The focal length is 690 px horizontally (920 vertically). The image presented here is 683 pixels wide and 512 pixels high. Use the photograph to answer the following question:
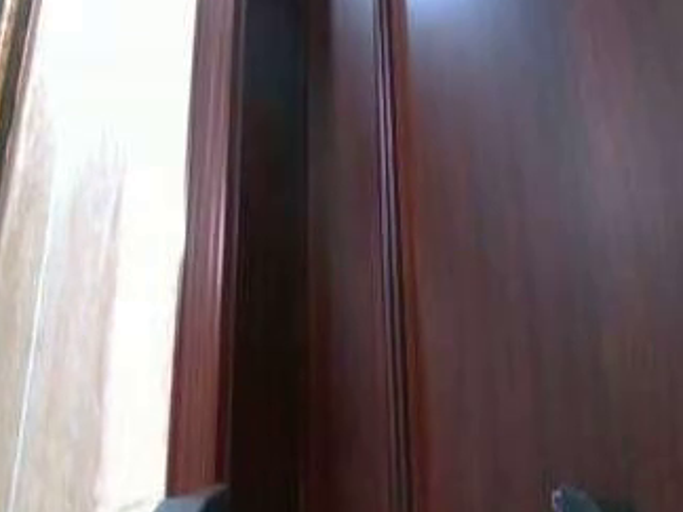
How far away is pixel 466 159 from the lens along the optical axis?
65.5cm

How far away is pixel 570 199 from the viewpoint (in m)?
0.570

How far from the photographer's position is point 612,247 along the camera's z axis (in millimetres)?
532

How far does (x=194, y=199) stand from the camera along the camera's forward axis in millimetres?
742

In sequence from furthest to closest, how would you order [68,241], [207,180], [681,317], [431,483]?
[68,241]
[207,180]
[431,483]
[681,317]

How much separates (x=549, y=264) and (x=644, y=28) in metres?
0.166

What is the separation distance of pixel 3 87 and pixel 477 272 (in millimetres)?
741

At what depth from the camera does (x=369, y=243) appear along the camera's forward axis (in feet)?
2.332

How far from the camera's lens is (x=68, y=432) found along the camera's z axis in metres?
0.864

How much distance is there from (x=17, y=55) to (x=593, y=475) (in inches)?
36.08

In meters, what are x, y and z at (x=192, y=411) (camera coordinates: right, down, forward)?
(-0.141, 0.112, 0.654)

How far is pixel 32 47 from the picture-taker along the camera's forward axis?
41.63 inches

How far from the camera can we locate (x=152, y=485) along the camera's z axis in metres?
0.717

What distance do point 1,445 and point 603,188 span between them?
78.9 centimetres

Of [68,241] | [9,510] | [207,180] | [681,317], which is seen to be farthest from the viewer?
[68,241]

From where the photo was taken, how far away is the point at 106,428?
0.807 m

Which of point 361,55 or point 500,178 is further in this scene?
point 361,55

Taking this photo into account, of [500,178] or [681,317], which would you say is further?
[500,178]

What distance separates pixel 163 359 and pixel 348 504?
0.856ft

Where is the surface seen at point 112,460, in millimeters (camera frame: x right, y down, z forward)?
(-261, 176, 783)

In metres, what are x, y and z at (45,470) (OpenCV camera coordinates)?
(-0.377, 0.206, 0.872)

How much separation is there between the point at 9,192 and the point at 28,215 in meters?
0.045

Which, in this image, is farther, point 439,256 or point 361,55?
point 361,55
